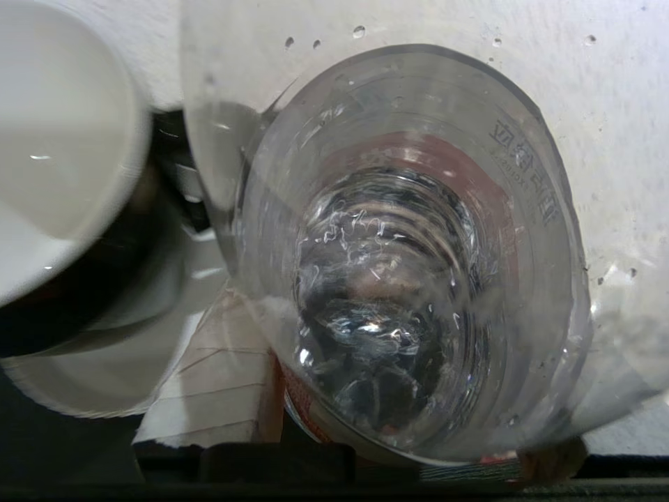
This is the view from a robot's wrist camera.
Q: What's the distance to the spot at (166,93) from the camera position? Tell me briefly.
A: Looks like 22.9 cm.
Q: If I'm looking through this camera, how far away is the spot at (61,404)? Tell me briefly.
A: Close to 17.0 cm.
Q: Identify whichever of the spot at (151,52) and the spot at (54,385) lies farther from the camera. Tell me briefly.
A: Probably the spot at (151,52).
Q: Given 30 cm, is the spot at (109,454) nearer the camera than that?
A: yes
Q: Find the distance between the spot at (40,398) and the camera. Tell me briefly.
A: About 17.1 cm from the camera.
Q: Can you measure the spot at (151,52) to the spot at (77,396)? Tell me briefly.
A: About 17.8 cm.
